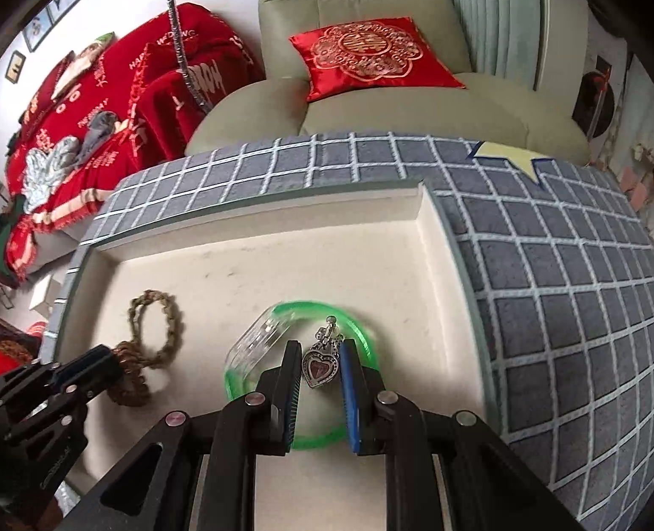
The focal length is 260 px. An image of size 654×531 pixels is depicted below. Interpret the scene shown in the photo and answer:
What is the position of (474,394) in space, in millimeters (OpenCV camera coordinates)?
(65, 54, 90)

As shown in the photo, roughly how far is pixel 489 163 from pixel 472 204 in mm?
74

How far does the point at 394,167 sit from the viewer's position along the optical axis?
21.0cm

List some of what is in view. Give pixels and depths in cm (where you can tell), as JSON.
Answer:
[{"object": "green bangle", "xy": [360, 333]}, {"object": "heart pendant", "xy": [322, 367], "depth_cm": 12.1}, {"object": "cream tray", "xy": [241, 265], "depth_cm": 16.7}]

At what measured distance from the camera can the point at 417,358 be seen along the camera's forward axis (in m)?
0.123

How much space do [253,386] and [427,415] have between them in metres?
0.088

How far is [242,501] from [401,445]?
1.65 inches

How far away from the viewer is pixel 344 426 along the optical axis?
0.106 metres

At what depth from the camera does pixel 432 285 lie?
0.143m

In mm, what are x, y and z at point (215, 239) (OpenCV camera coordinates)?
(-82, -20, 180)

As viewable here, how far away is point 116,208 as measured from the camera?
25.4 centimetres

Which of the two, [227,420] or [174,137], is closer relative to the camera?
[227,420]

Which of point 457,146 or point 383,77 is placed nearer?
point 457,146

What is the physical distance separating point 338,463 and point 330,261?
11.5cm

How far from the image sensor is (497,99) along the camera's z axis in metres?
0.454

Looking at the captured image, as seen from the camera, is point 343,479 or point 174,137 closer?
point 343,479

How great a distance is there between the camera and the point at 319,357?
124mm

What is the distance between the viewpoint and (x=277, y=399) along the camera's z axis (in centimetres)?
7.6
